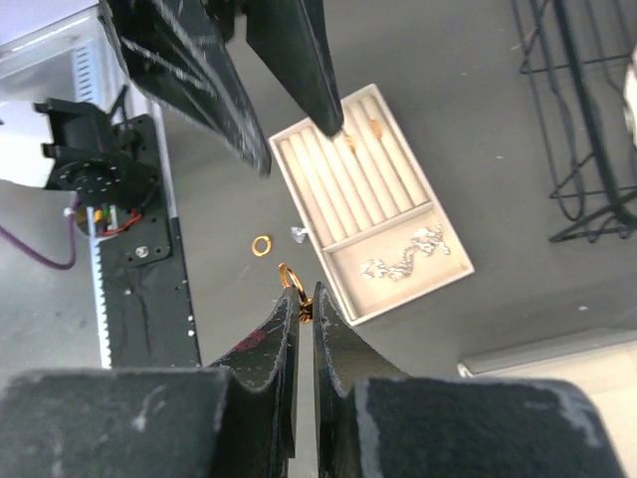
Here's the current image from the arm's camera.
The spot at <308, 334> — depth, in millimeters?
Roughly 99 millimeters.
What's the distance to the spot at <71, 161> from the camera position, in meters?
I'd estimate 0.360 meters.
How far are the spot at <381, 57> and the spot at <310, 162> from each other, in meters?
About 0.155 meters apart.
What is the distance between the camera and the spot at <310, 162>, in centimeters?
The depth is 44.2 centimeters.
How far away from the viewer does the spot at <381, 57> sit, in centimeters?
The camera is 45.9 centimeters from the spot at <381, 57>.
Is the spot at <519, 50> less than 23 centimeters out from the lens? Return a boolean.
False
